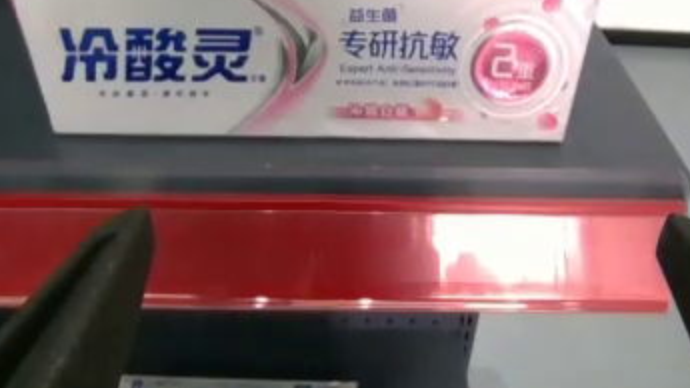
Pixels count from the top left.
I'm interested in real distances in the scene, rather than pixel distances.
spatial distance pixel (x=221, y=1) to pixel (x=507, y=9) - 97 mm
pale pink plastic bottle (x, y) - no pale pink plastic bottle in view
